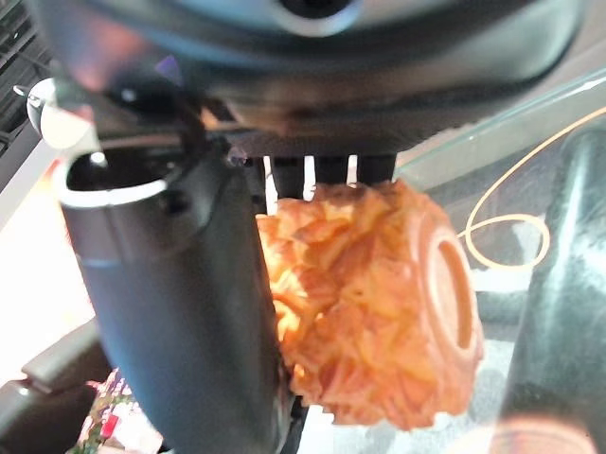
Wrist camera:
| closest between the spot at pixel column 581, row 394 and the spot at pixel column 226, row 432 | The spot at pixel column 226, row 432 |
